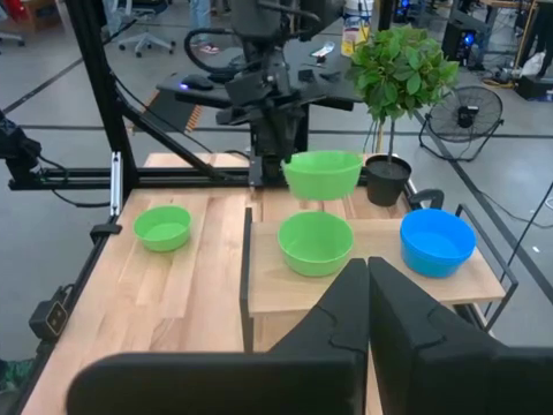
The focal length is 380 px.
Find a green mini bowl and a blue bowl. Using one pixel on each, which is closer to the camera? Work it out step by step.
Green mini bowl: pixel (316, 182), depth: about 53.4 cm
Blue bowl: pixel (439, 238), depth: about 62.8 cm
Comparison: 53.4 < 62.8
Answer: green mini bowl
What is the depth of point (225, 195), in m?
0.954
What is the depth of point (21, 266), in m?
1.746
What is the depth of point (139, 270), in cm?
73.9
